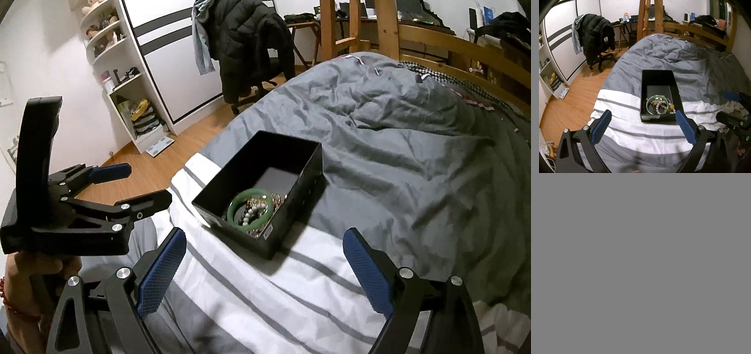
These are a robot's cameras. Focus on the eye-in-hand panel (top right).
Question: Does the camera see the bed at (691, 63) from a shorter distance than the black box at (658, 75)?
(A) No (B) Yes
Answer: (A) No

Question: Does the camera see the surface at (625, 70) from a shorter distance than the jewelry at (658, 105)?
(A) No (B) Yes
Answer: (A) No

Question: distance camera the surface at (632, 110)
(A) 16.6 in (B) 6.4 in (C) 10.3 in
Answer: (C) 10.3 in

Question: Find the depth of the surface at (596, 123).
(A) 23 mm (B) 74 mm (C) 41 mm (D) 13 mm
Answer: (B) 74 mm

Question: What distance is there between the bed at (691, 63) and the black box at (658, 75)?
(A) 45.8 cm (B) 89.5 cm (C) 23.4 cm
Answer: (C) 23.4 cm

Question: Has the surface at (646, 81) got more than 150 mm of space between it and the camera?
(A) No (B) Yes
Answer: (B) Yes

